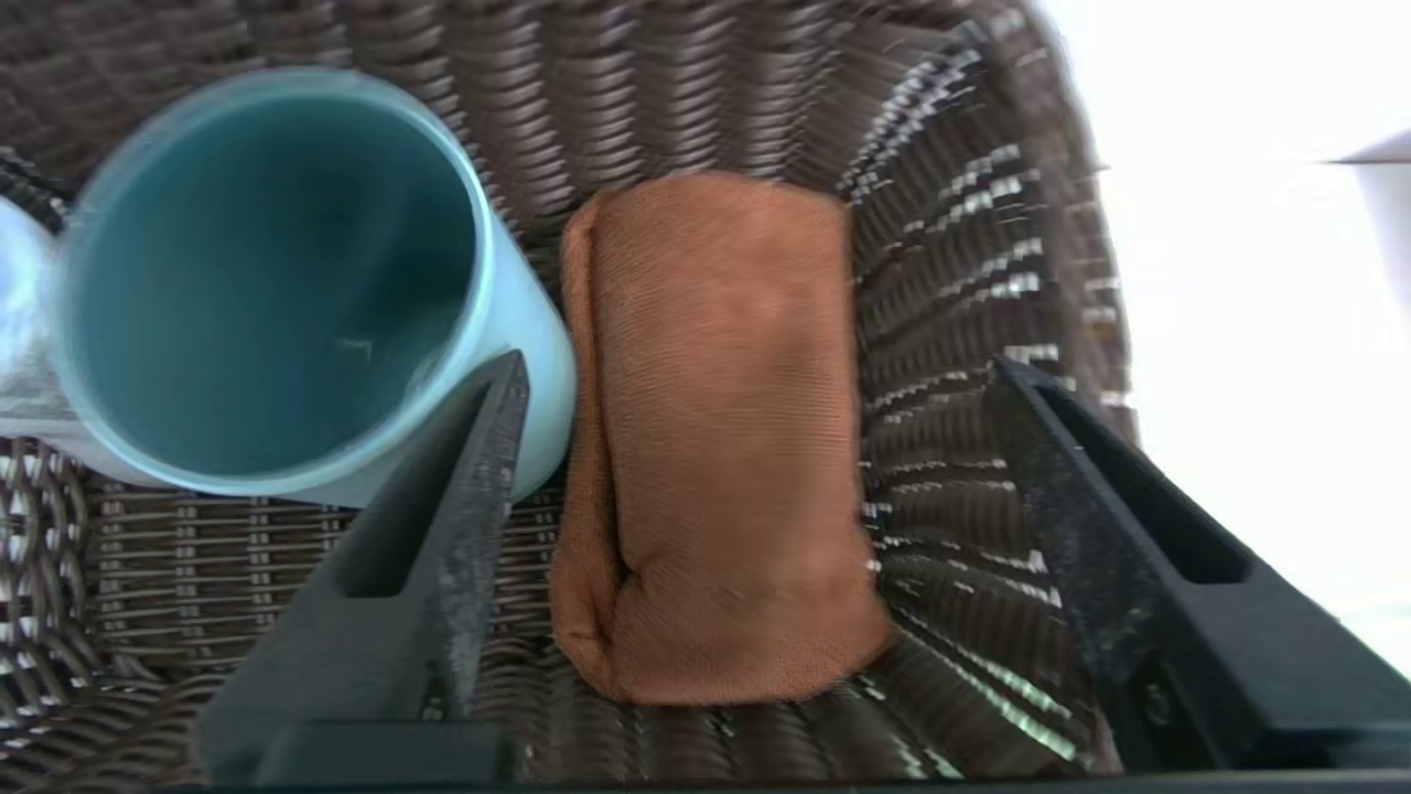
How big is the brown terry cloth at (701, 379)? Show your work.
Real span: about 14.9 cm
Edges: (685, 175), (727, 703)
Apparent span = sqrt((727 - 685)^2 + (703 - 175)^2) = 530 px
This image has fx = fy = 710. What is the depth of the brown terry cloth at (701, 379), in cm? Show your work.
Depth = focal length * real span / apparent span = 710 * 14.9 / 530 = 20.0 cm
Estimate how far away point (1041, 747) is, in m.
0.148
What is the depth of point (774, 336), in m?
0.210
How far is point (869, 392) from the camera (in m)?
0.221
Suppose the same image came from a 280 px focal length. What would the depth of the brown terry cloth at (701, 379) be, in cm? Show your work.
Depth = focal length * real span / apparent span = 280 * 14.9 / 530 = 7.9 cm
